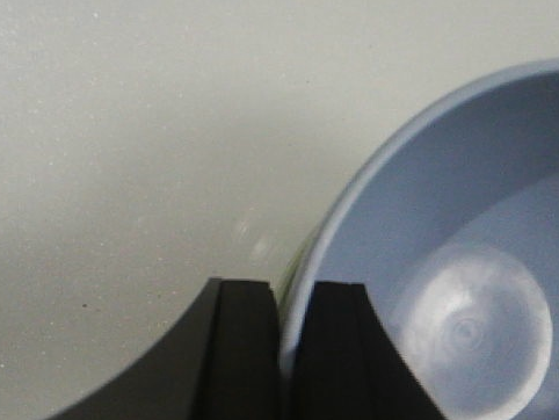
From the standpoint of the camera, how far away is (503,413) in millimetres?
167

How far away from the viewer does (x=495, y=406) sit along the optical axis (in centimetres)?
16.7

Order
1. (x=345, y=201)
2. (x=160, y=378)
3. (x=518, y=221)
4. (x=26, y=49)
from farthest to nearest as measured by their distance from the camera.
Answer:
1. (x=26, y=49)
2. (x=518, y=221)
3. (x=345, y=201)
4. (x=160, y=378)

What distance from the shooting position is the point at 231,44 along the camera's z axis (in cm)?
23.5

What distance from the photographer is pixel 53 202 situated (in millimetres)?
222

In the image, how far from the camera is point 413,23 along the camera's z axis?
246 millimetres

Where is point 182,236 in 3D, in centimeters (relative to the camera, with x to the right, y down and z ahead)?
(-3.9, 1.0, 22.9)

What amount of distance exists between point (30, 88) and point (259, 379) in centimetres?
18.2

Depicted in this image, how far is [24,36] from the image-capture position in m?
0.22

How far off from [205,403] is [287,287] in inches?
5.20

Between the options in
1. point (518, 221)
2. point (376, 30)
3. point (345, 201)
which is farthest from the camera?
point (376, 30)

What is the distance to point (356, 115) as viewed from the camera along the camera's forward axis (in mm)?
241

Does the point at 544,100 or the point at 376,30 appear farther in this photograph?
the point at 376,30

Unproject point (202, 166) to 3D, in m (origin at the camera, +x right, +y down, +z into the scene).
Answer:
(-0.031, -0.018, 0.231)

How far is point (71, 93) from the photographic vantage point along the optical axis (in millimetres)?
225

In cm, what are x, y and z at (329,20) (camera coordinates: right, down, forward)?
(2.2, -8.1, 24.1)

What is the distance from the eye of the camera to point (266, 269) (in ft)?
0.76

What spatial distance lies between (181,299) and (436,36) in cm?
15.6

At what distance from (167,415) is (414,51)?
0.21 meters

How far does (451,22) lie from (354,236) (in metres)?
0.15

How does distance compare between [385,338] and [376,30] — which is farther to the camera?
[376,30]

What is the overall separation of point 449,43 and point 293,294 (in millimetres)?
180

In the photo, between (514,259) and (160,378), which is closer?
(160,378)
